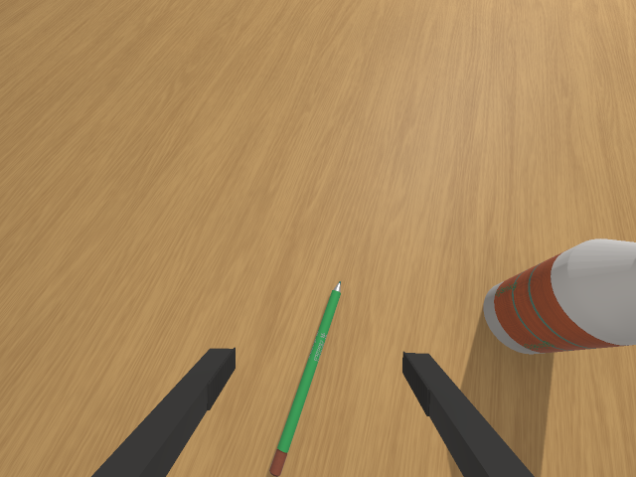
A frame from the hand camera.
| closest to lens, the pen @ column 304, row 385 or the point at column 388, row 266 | The pen @ column 304, row 385. |
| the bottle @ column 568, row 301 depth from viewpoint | 15.1 cm. |
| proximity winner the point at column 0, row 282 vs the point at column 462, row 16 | The point at column 0, row 282. |
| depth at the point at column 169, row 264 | 23.9 cm. |
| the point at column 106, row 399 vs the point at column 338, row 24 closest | The point at column 106, row 399. |
